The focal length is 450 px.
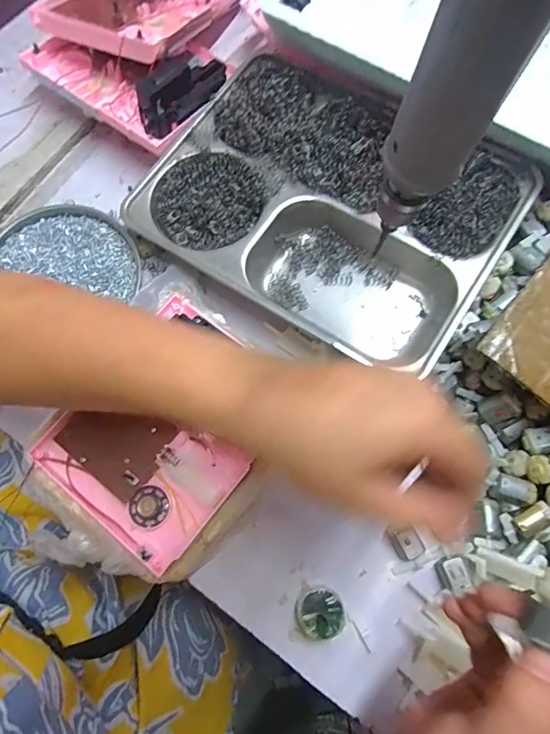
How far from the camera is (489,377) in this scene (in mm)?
333

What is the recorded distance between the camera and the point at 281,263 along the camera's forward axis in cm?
38.8

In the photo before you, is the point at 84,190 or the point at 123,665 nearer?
the point at 123,665

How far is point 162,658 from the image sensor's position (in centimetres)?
37.1

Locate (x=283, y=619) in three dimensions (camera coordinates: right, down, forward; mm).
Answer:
(6, 186, 326)

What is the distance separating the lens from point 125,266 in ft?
1.270

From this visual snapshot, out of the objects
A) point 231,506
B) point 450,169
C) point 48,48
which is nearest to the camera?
point 450,169

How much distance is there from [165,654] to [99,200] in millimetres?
412

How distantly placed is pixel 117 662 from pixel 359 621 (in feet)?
0.651

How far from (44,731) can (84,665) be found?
0.139m

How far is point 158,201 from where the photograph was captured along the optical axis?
1.258 ft

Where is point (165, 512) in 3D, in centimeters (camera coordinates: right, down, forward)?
(-7.8, 10.4, 31.4)

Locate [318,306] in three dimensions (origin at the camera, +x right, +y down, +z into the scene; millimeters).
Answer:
(36, -51, 379)

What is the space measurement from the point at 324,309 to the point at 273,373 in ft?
0.598

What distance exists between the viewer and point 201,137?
0.393 m

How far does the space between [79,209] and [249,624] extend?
369 millimetres

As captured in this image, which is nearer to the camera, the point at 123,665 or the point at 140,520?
the point at 140,520

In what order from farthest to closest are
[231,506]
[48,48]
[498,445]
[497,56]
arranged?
[48,48]
[498,445]
[231,506]
[497,56]

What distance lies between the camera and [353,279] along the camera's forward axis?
0.384 metres

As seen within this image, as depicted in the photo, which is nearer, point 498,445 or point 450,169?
point 450,169

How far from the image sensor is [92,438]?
12.71 inches

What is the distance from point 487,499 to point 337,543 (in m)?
0.115

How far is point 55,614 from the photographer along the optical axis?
354 millimetres
